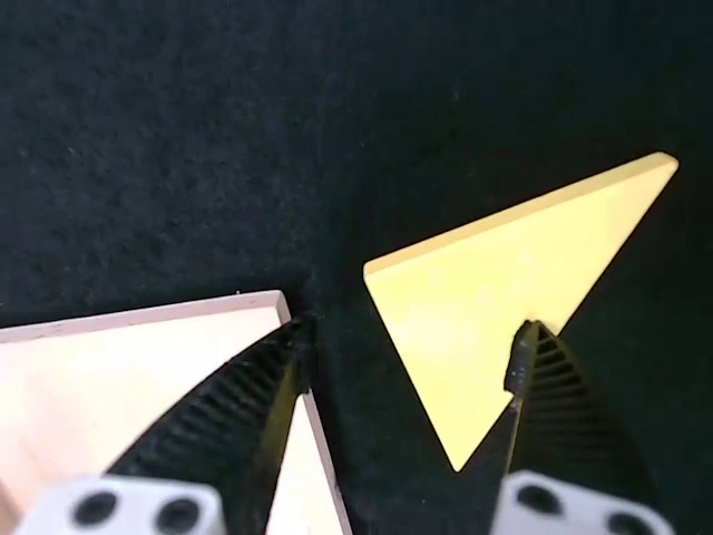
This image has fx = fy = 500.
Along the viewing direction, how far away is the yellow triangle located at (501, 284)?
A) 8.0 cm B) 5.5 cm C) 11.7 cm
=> C)
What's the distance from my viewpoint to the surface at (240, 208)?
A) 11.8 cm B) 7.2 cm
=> A)
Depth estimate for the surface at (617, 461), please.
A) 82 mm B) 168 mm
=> A)
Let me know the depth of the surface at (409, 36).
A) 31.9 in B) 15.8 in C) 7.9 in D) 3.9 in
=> D)
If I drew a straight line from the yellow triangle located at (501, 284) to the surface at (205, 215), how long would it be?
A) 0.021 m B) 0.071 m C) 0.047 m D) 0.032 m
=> B)
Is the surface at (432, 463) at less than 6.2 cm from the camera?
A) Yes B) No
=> B)
